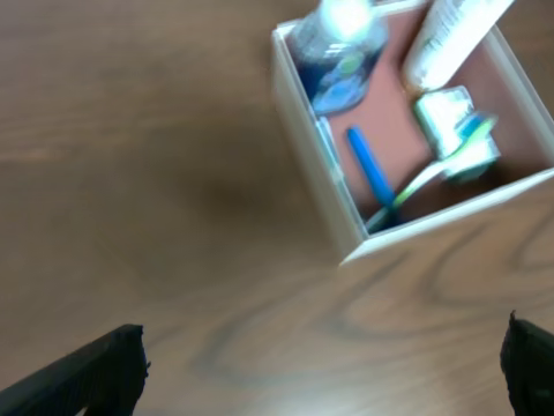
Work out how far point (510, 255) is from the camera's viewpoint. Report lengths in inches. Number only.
13.5
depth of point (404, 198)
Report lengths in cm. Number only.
34.2
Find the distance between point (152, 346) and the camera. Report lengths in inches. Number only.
12.5
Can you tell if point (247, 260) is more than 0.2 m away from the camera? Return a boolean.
true
